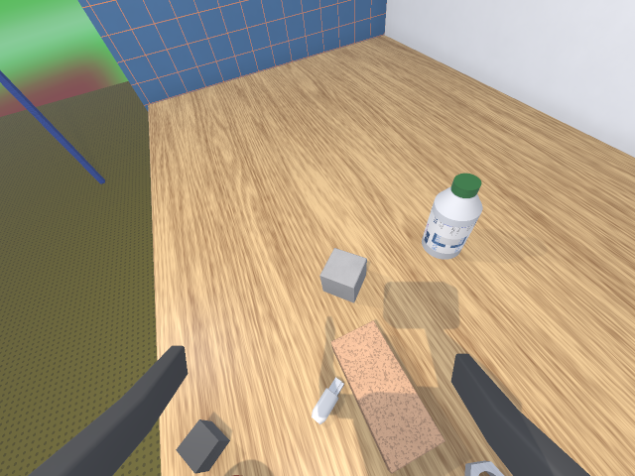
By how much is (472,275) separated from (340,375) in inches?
8.97

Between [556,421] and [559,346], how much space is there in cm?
8.2

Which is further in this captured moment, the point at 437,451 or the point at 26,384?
the point at 26,384

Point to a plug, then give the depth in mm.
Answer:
(326, 402), 297 mm

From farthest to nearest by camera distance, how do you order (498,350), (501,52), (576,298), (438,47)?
(438,47), (501,52), (576,298), (498,350)

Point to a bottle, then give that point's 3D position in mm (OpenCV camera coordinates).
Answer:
[452,217], at (167, -25, 333)

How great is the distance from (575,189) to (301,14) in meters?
0.861

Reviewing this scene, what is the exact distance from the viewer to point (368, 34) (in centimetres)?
94.6

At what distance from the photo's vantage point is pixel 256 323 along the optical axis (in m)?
0.373

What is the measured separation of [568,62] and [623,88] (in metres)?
0.107

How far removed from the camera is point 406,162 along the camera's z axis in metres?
0.541

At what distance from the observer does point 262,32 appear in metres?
0.824

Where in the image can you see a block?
(343, 275)

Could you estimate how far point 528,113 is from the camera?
1.938 feet

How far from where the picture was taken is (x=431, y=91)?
2.277 ft

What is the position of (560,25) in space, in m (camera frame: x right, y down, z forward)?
(0.452, -0.397, 0.504)

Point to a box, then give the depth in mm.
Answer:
[386,397], 272 mm

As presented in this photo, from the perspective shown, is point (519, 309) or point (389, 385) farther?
point (519, 309)

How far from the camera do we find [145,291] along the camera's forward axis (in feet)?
5.073

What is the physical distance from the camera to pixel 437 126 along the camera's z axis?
0.601m

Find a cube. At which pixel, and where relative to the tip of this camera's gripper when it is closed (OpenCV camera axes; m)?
(202, 446), offset (-0.115, 0.163, 0.172)

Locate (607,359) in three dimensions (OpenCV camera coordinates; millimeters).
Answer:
(323, 135, 301)
